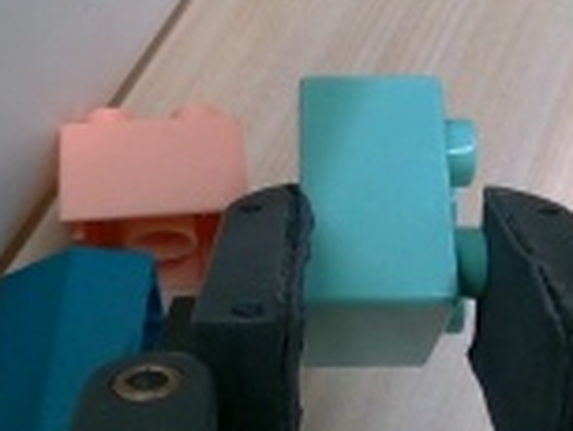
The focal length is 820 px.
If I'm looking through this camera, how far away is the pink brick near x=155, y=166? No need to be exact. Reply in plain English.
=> I'd say 144 millimeters.
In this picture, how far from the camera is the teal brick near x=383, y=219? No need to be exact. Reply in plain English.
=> It's roughly 105 millimeters from the lens.
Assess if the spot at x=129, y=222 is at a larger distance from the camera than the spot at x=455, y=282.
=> Yep
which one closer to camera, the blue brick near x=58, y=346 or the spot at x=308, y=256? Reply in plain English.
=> Closer: the spot at x=308, y=256
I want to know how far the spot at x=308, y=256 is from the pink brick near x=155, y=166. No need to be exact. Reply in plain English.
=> Just about 54 millimeters.
